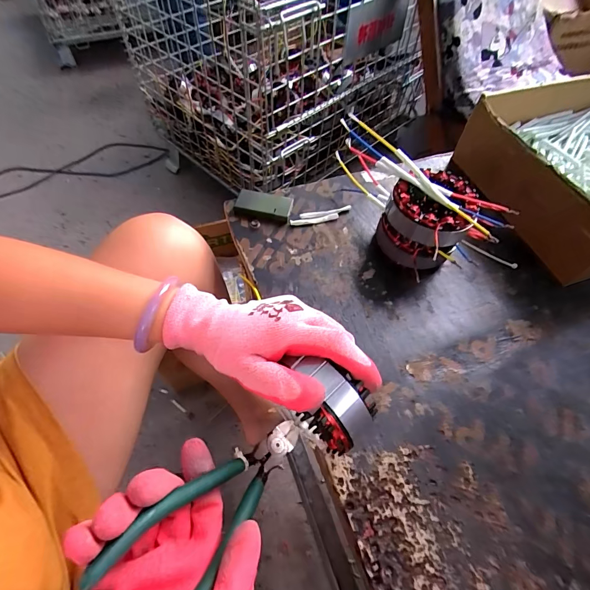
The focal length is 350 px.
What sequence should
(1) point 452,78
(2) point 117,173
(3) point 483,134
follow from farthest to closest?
(2) point 117,173 > (1) point 452,78 > (3) point 483,134

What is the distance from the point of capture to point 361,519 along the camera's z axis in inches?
10.56

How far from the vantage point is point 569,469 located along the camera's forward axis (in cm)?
29.5

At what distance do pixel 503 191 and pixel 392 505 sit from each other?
0.380 meters

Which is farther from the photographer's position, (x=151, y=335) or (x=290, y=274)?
(x=290, y=274)

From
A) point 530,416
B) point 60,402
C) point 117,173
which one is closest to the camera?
point 530,416

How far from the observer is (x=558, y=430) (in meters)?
0.312

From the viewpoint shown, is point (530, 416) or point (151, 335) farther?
point (530, 416)

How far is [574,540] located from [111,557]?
0.328 meters

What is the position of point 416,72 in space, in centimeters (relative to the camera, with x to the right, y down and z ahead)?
(39.5, -72.6, 113.6)

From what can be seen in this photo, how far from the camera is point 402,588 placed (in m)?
0.247

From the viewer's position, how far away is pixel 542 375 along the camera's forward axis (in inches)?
13.30

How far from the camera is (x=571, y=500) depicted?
28.4cm

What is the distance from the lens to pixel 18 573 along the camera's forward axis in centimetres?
25.4

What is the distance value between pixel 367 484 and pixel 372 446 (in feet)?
0.095

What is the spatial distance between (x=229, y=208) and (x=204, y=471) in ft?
0.986

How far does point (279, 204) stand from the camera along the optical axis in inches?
16.60

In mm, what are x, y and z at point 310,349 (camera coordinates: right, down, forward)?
(10, 36, 234)

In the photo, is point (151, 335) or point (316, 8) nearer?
point (151, 335)

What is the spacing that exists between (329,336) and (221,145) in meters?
0.961

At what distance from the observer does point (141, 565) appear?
0.652 feet

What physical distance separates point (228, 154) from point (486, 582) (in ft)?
3.479

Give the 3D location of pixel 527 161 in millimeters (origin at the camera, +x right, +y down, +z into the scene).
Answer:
(261, -149, 390)
